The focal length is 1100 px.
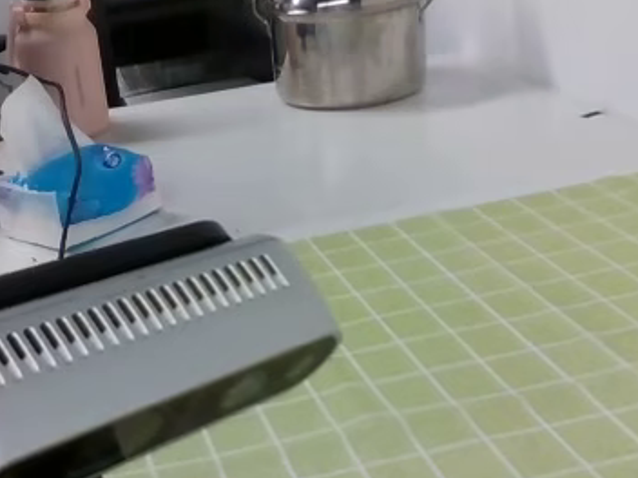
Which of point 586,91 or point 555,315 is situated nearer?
point 555,315

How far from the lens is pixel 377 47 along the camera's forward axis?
135.5 cm

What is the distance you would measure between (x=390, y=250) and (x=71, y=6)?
0.626m

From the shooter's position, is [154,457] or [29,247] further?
[29,247]

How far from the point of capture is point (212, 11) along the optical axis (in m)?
2.073

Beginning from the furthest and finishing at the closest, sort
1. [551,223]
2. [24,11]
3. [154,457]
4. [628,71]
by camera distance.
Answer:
[24,11] > [628,71] > [551,223] > [154,457]

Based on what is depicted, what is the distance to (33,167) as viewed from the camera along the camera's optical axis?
1049mm

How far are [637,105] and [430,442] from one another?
64.6 centimetres

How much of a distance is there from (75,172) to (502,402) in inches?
21.15

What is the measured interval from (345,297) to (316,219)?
0.588ft

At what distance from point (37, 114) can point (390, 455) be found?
56.2 centimetres

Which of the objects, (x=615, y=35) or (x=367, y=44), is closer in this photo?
(x=615, y=35)

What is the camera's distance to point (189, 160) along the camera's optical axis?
4.035 feet

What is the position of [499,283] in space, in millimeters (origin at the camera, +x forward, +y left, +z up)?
(852, -136, -34)

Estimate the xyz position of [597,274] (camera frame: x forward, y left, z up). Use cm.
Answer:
(85.0, -20.7, -2.8)

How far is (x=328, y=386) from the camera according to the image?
723mm

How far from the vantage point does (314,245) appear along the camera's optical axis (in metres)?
0.959

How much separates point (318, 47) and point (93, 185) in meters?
0.408

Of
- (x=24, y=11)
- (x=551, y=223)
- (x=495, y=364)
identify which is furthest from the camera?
(x=24, y=11)

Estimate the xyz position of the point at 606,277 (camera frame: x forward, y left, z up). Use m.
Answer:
(0.842, -0.211, -0.030)

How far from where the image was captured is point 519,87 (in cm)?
135.2

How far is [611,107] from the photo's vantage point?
122.7cm

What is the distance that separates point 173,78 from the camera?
2.125 m
